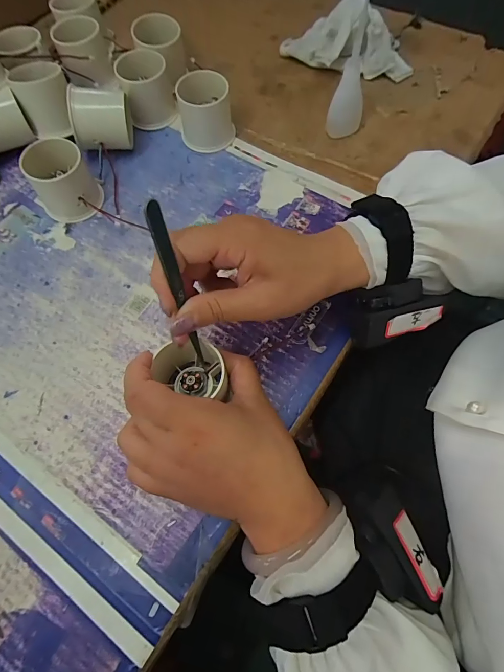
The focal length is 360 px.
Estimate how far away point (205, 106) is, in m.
0.338
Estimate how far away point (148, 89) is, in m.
0.350
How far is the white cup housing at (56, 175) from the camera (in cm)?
33.0
